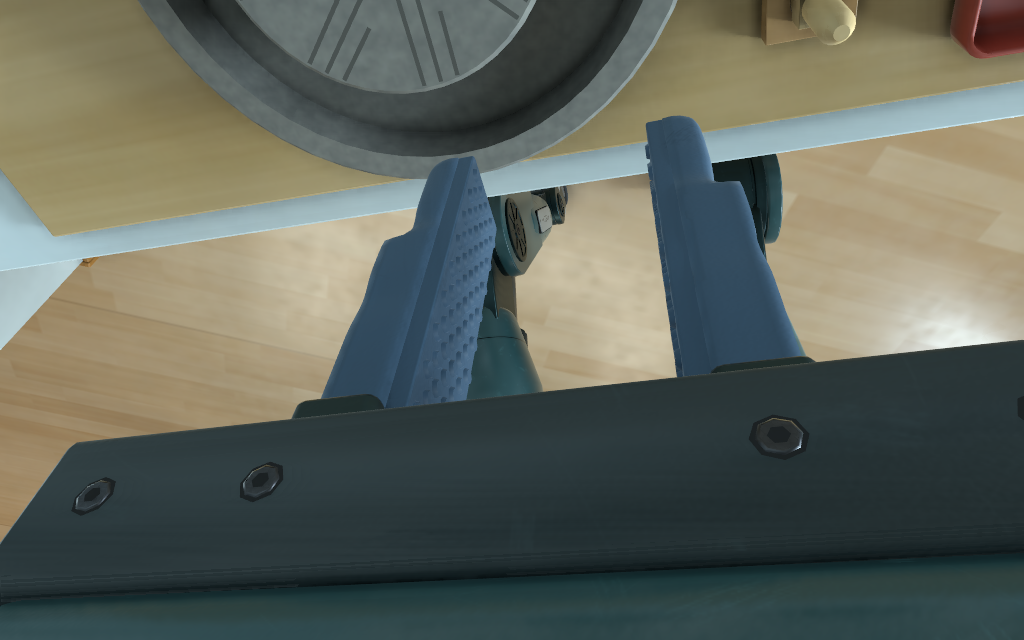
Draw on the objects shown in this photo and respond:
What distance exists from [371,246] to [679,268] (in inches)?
51.60

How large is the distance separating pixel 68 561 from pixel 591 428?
0.054 m

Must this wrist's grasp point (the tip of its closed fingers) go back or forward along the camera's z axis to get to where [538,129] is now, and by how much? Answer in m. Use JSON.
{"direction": "forward", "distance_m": 0.150}

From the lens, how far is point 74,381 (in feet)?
5.648

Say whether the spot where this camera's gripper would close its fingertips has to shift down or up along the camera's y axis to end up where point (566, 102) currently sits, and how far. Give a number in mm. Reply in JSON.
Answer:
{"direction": "up", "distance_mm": 63}

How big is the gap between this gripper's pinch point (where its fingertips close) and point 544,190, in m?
1.011

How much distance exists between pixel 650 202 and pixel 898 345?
657 millimetres

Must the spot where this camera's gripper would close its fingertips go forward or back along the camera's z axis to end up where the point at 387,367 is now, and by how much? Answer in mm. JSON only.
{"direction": "back", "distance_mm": 52}

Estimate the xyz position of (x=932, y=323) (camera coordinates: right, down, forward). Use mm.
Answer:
(869, 7, 1389)

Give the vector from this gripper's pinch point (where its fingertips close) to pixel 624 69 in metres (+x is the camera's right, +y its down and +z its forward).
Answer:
(0.035, -0.073, 0.130)

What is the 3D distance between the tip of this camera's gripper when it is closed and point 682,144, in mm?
30

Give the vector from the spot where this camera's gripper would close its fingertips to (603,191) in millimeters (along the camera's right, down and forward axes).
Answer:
(157, -206, 1093)

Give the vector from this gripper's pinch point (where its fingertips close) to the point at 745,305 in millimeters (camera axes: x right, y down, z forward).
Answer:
(19, 29, -60)

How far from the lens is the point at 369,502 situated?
0.064 m

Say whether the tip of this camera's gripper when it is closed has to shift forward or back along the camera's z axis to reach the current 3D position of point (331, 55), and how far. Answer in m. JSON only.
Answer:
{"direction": "forward", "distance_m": 0.110}

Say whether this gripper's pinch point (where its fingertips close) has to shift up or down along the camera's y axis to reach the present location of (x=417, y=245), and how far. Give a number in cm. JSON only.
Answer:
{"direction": "down", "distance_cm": 1.8}

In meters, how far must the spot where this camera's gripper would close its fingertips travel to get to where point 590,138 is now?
0.211

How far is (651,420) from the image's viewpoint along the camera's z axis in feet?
0.206

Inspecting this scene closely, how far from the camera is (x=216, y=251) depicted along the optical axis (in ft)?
4.606

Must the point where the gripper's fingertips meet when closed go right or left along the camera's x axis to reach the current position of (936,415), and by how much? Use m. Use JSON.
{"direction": "right", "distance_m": 0.023}
